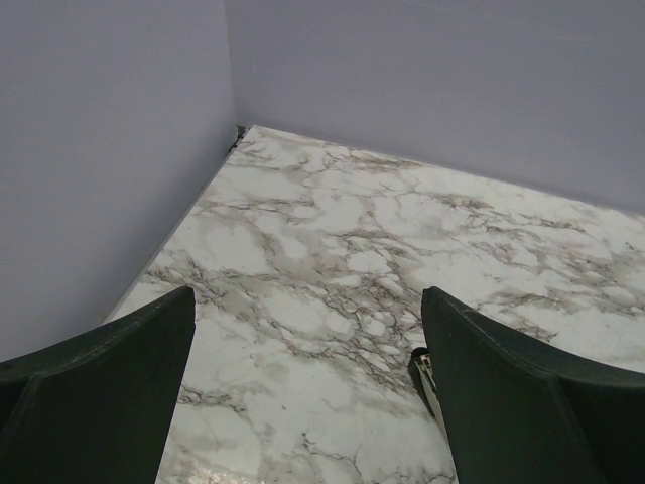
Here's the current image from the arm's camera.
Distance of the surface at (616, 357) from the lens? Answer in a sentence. The camera is 46.6 cm from the surface at (616, 357).
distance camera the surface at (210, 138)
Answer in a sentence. Its depth is about 64.8 cm.
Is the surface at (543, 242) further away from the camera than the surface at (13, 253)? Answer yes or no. Yes.
